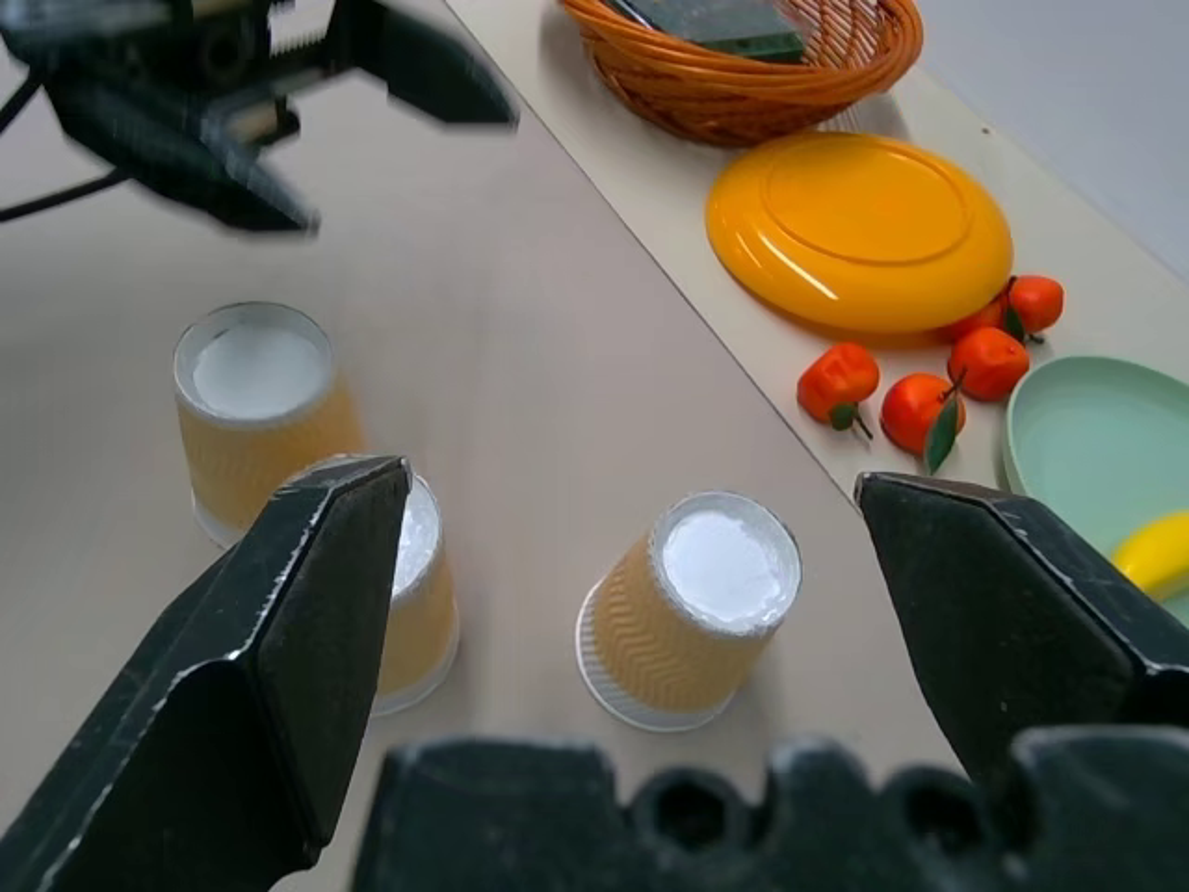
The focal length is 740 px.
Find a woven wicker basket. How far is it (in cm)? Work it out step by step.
Location: (708, 97)
Opposite edges: (597, 72), (905, 72)
Apparent size = 905 - 597 = 308 px
Physical size ≈ 21.9 cm
Depth = focal length * physical size / apparent size = 740 * 21.9 / 308 = 52.6 cm
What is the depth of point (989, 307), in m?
0.449
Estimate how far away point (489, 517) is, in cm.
33.0
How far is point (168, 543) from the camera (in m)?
0.292
